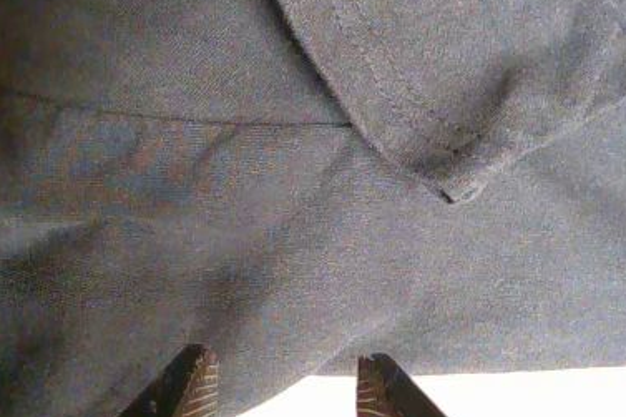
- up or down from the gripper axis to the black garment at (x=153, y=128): Up.
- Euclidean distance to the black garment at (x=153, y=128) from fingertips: 3 inches.
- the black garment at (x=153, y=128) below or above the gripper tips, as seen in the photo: Above.
